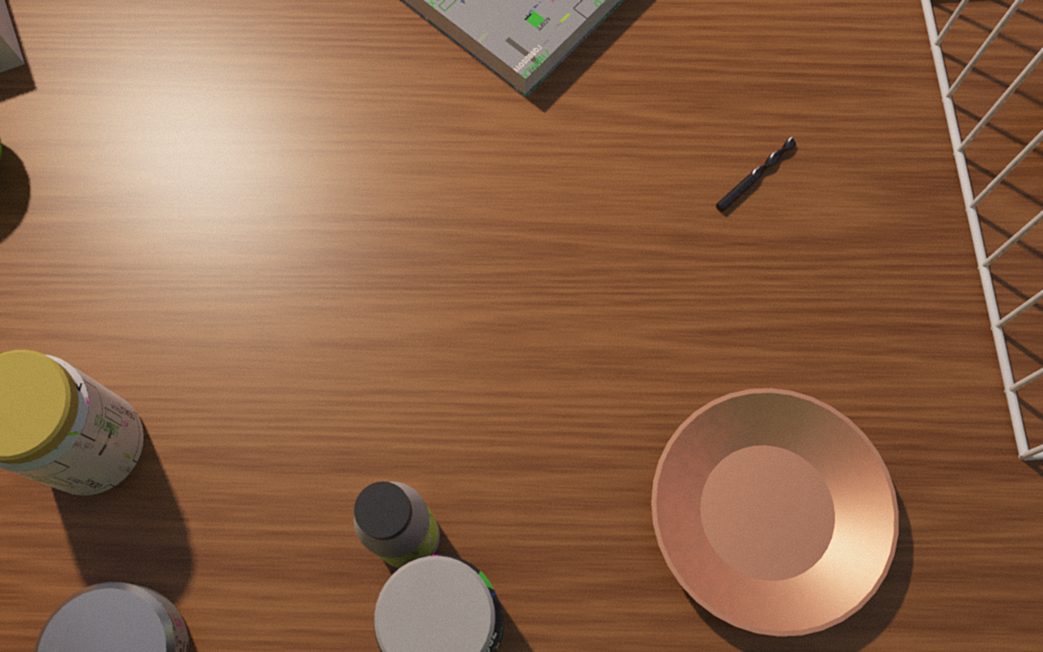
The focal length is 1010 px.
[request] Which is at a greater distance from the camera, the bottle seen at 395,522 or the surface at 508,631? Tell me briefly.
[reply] The surface at 508,631.
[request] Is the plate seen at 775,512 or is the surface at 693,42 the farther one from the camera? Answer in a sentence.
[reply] I'd go with the surface at 693,42.
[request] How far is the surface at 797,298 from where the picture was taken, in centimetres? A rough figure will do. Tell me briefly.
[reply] 71cm or so.
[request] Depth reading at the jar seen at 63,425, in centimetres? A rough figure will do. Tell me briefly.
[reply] Around 57cm.
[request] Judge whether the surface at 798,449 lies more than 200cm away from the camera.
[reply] Nope
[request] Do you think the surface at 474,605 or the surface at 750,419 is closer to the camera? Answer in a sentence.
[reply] The surface at 474,605 is the nearer one.
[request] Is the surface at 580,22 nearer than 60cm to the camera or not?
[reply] Nope
